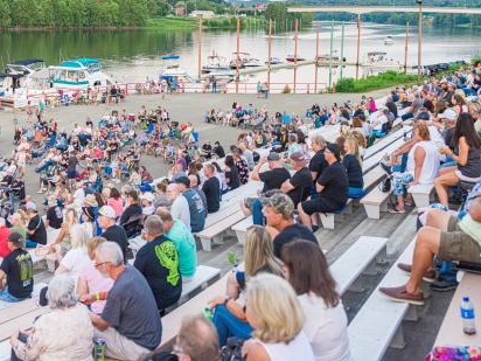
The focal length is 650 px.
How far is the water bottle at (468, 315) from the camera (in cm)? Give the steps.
Edge pixels: (465, 295), (470, 335)
True span ≈ 28.1 cm
Span in the image = √((470 − 465)² + (335 − 295)²) = 40 px
Distance from the camera = focal length × true span ÷ span in the image = 650 × 28.1 ÷ 40 = 456.6 cm
